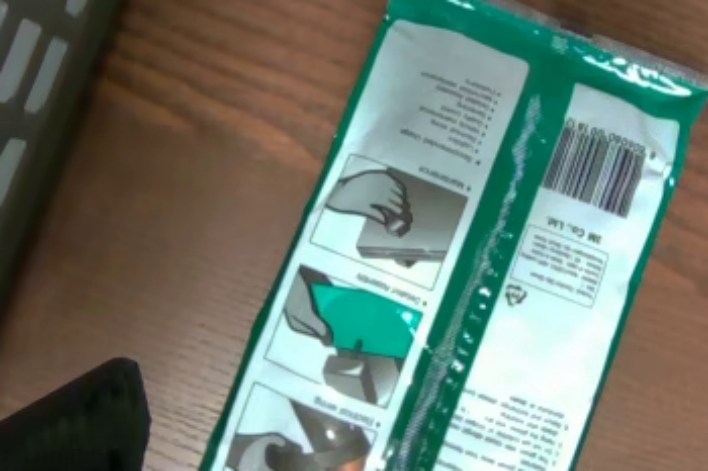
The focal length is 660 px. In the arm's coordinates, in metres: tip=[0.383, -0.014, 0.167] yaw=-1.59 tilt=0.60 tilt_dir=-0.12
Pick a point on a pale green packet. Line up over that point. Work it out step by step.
Pale green packet: pixel (437, 330)
Going straight down, the gripper lands at: (402, 309)
Gap right in the picture ≈ 0.014 m
Gap up in the picture ≈ -0.007 m
Picture right, in the arm's axes = (cos(yaw), sin(yaw)) = (cos(-1.59), sin(-1.59)) = (-0.019, -1.000)
Picture up, in the arm's axes = (-sin(yaw), cos(yaw)) = (1.000, -0.019)
Move = gap right · picture right + gap up · picture up = 0.014 · (-0.019, -1.000) + (-0.007) · (1.000, -0.019) = (-0.007, -0.014) m
New position = tip + move = (0.383, -0.014) + (-0.007, -0.014) = (0.376, -0.028) m
Distance to move = √((-0.007)² + (-0.014)²) = 0.016 m
Lined up to begin with (within 0.02 m)? 0.016 < 0.02, so yes
